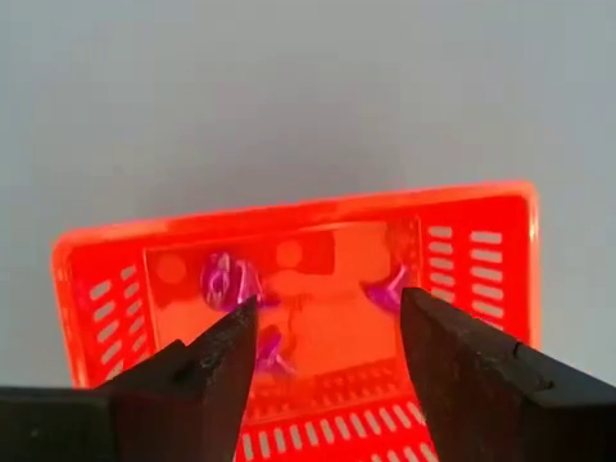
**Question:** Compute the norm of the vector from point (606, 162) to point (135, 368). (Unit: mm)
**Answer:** 243 mm.

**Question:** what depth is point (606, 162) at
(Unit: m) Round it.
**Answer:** 0.22 m.

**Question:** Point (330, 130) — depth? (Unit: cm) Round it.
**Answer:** 18 cm.

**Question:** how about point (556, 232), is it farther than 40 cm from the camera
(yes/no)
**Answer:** No.

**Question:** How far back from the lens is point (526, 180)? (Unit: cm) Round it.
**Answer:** 21 cm.

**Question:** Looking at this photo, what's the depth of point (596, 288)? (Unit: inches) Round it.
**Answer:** 9 in.

